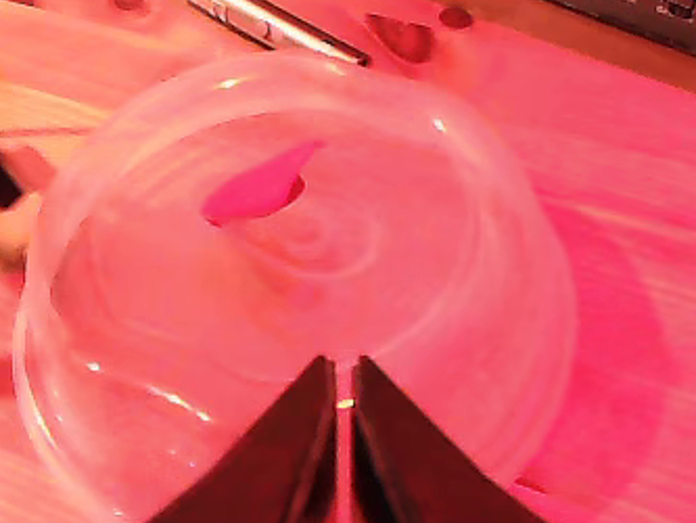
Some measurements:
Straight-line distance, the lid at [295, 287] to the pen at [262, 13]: 14 cm.
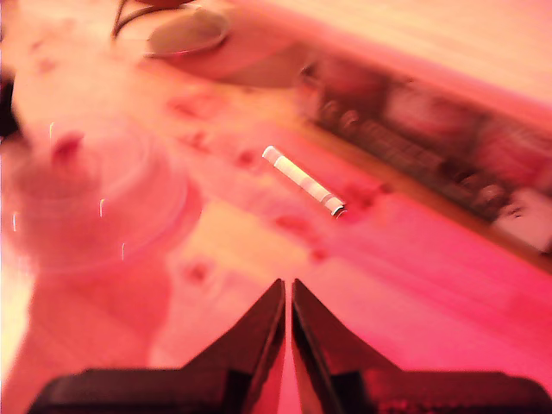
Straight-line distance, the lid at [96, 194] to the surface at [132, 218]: 5 cm.
